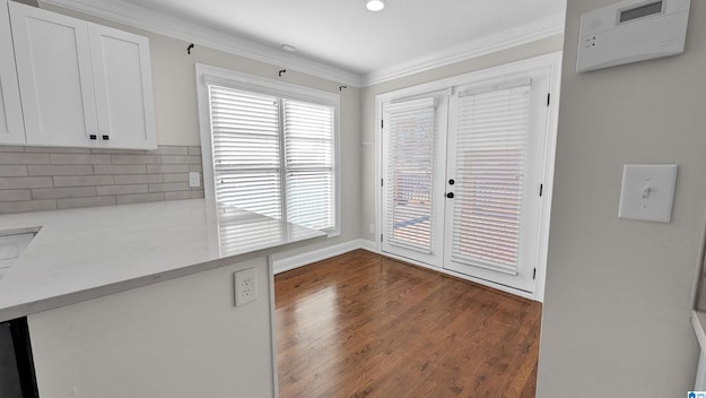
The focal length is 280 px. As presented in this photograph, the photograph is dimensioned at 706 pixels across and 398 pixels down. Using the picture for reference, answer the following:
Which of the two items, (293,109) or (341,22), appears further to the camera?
(293,109)

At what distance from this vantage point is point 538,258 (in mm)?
2572

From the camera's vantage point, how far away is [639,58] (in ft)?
2.03

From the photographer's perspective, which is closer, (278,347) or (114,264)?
(114,264)

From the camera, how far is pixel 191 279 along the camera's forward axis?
0.90 metres

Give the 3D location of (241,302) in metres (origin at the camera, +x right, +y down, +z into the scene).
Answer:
(-0.40, 0.37, 1.01)

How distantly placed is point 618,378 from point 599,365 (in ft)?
0.13

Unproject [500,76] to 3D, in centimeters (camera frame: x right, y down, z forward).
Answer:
(140, -116, 267)

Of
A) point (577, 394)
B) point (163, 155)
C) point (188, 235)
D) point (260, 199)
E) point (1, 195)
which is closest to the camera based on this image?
point (577, 394)

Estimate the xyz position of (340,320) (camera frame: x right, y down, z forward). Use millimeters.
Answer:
(-101, 990, 2313)

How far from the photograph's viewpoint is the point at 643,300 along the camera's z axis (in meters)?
0.66

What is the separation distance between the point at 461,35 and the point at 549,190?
5.33ft

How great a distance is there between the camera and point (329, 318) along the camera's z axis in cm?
234

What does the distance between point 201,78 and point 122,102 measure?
81 centimetres

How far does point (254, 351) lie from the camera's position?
1.08m

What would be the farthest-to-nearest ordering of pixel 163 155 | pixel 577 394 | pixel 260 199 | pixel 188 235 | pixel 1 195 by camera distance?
pixel 260 199, pixel 163 155, pixel 1 195, pixel 188 235, pixel 577 394

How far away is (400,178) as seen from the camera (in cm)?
360

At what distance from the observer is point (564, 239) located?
75 cm

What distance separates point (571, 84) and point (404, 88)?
2.92 m

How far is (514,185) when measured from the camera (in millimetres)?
2631

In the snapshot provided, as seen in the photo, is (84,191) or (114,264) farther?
(84,191)

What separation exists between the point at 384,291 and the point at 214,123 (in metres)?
2.31

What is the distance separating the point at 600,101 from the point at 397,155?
2935 millimetres
